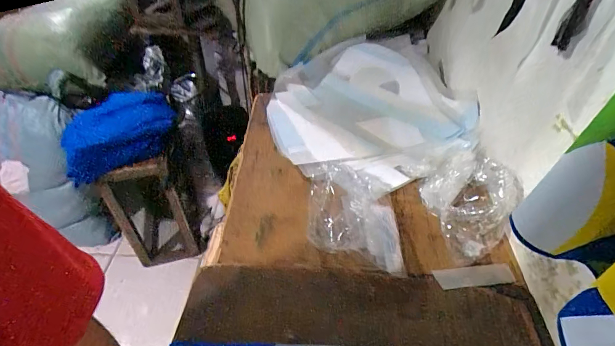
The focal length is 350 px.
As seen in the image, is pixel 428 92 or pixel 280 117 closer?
pixel 280 117

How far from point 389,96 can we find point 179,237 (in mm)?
1061

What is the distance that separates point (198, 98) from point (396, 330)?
1596 mm

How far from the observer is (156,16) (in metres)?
1.43

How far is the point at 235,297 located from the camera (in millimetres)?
652

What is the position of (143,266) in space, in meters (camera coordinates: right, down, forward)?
(-0.711, 0.408, 1.511)

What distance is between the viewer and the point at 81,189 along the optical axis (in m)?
1.27

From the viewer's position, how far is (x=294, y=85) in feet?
3.44

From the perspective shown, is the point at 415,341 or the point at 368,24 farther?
the point at 368,24

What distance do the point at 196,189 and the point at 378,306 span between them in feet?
4.58

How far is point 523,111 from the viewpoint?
0.74m

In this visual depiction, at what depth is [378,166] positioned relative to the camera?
0.87 metres

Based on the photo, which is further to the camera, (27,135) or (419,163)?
(27,135)

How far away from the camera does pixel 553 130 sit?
634 mm

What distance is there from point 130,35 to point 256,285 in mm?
1420

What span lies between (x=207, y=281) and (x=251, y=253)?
0.320ft

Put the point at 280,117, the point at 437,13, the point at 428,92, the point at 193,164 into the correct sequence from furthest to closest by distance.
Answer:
the point at 193,164 → the point at 437,13 → the point at 428,92 → the point at 280,117

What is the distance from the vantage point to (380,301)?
640 mm

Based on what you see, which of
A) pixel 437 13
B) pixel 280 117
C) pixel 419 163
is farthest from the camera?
pixel 437 13

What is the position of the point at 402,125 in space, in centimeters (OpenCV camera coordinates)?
(27.6, -13.9, 101.5)

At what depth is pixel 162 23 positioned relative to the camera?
56.76 inches

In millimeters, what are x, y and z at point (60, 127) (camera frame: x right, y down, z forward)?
(-905, -166, 1276)

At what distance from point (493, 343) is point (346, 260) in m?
0.28
